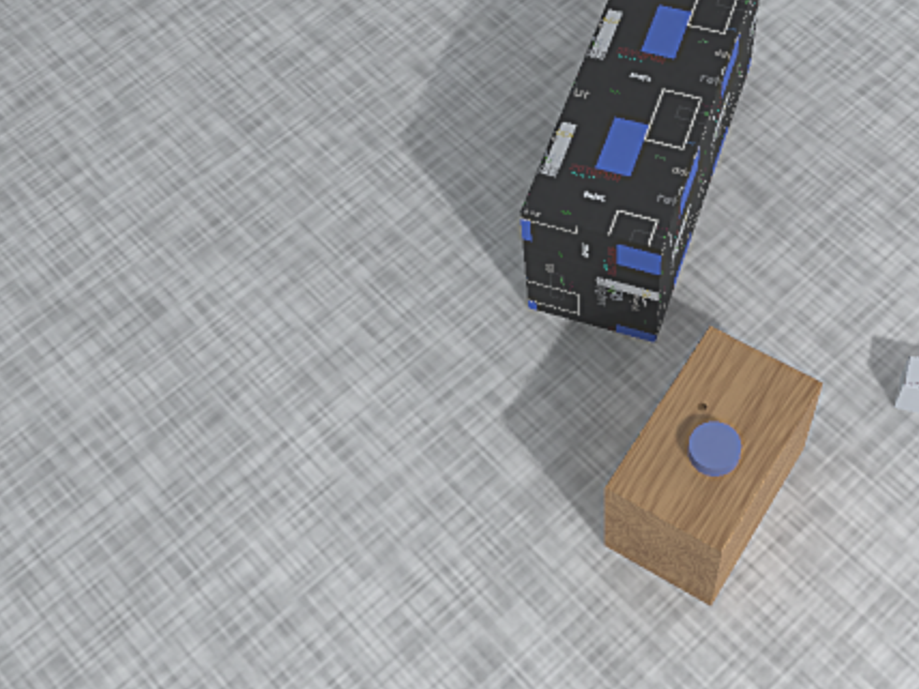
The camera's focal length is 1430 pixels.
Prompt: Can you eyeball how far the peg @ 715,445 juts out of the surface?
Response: 0.7 cm

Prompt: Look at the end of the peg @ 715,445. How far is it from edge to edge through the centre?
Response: 2.2 cm

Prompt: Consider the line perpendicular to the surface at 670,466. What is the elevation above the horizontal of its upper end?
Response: 90 degrees

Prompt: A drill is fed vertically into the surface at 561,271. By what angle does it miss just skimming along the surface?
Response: 0 degrees

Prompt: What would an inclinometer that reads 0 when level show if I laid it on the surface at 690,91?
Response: 0 degrees

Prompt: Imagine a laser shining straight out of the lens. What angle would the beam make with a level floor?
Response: 60 degrees

